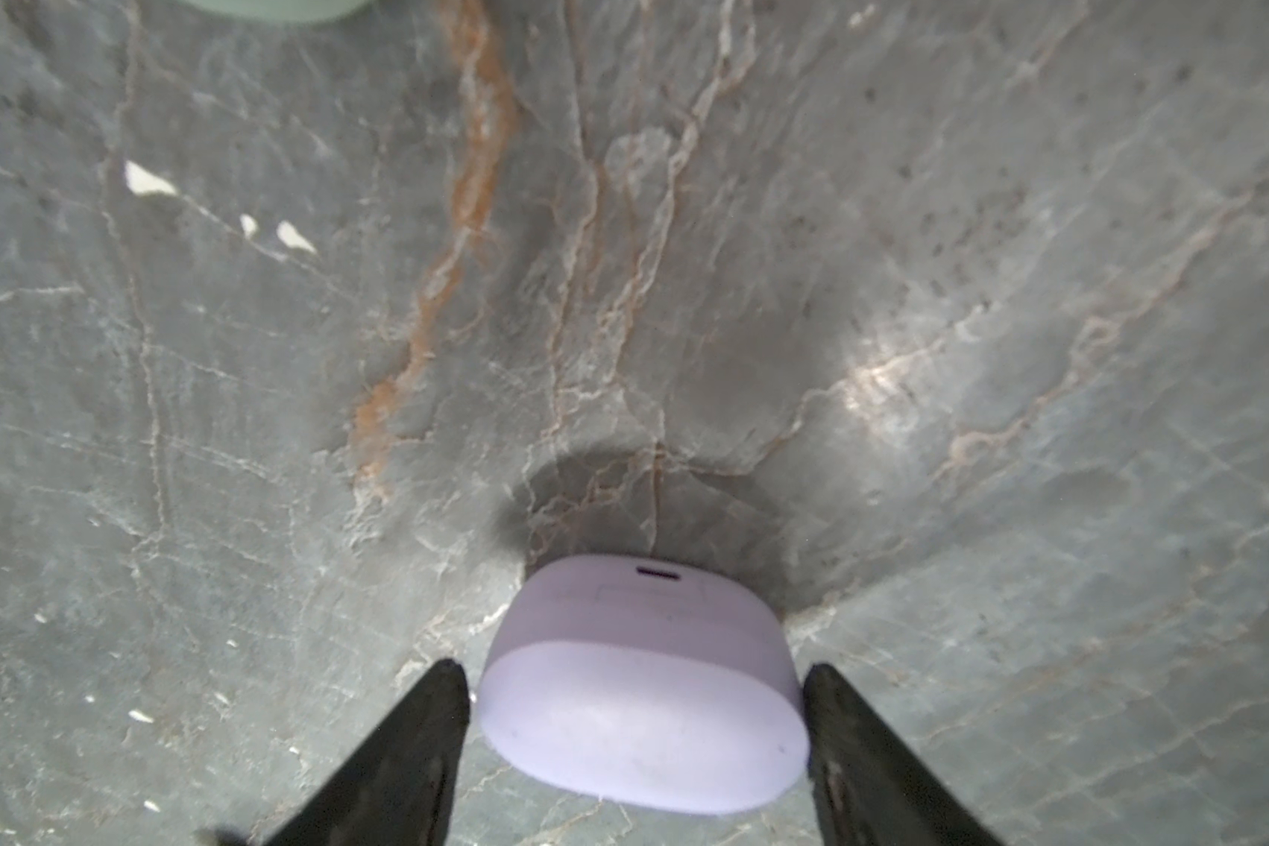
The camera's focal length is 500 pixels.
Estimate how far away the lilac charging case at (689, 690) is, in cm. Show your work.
Physical size ~ 5.3 cm
Edges: (490, 651), (802, 713)
Size in the image = sqrt((802 - 490)**2 + (713 - 651)**2) = 318 px
Distance from the camera = focal length * physical size / size in the image = 500 * 5.3 / 318 = 8.3 cm
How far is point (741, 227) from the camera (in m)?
0.075
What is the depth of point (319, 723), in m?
0.140
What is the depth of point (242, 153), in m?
0.078
